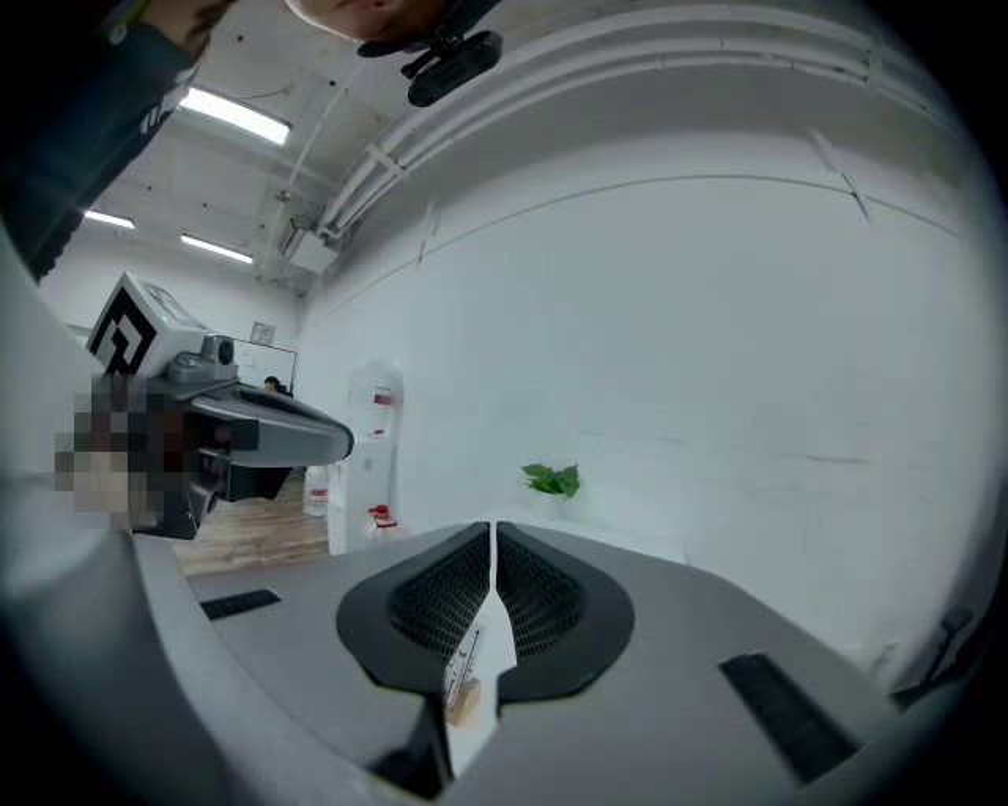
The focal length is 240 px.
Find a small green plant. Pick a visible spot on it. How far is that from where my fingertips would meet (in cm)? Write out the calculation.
Where the fingertips would meet: pixel (489, 513), depth ≈ 10.7 cm
Small green plant: pixel (544, 479), depth ≈ 72.7 cm
Ahead = object depth − fingertip depth = 72.7 − 10.7 = 62.0 cm
Right of the fingertips ≈ 13.3 cm
Down from the fingertips ≈ 19.5 cm
Distance = √(ahead² + right² + down²) = √(62.0² + 13.3² + 19.5²) = 66.3 cm
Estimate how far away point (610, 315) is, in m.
0.762
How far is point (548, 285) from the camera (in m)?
0.908
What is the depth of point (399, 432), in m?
1.323
